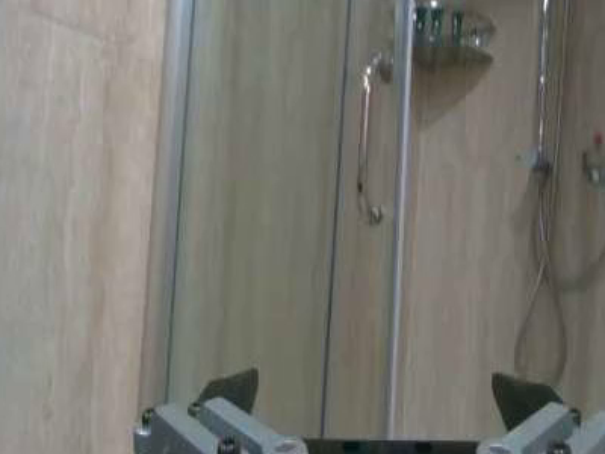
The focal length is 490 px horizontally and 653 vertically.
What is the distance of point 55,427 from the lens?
777 millimetres

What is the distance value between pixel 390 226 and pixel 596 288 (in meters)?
0.79

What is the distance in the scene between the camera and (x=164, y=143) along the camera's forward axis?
85.6cm

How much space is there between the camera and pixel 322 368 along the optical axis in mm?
620

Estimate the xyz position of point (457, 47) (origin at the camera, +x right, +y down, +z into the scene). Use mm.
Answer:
(440, -380, 1355)

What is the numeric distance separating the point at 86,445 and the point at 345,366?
456 millimetres

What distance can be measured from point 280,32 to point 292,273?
0.874ft

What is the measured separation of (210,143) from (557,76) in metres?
0.90

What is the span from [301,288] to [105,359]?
1.204 ft

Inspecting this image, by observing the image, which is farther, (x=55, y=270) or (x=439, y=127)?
(x=439, y=127)

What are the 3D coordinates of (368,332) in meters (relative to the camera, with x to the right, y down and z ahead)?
(0.082, 0.096, 0.600)

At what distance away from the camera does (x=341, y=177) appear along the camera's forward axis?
24.28 inches

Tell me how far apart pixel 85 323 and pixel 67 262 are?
0.08 metres

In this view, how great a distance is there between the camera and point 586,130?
3.789ft

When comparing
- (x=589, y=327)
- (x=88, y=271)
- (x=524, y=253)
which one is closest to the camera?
(x=88, y=271)

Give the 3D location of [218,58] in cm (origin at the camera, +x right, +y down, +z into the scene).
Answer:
(-13.7, -21.1, 83.9)

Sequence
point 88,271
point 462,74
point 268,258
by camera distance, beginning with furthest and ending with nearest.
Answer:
1. point 462,74
2. point 88,271
3. point 268,258

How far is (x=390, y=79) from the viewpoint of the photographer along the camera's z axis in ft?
1.99

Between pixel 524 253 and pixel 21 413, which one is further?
pixel 524 253

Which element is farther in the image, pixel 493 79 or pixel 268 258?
pixel 493 79

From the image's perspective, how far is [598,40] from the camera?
1.15 m

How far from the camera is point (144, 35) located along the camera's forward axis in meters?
0.84

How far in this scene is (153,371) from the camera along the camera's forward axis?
2.763ft
